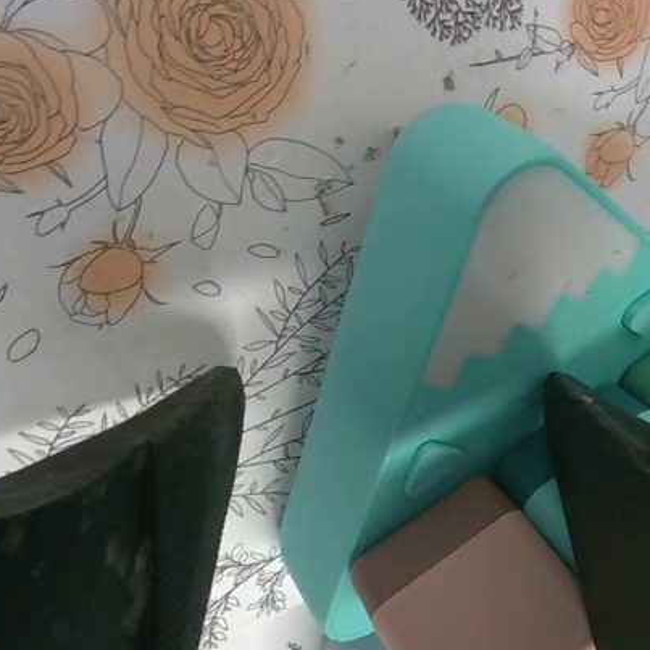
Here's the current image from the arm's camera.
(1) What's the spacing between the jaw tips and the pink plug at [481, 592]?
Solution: 0.049 metres
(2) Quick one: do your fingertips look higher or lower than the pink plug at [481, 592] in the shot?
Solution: higher
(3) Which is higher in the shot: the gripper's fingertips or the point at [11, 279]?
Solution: the point at [11, 279]
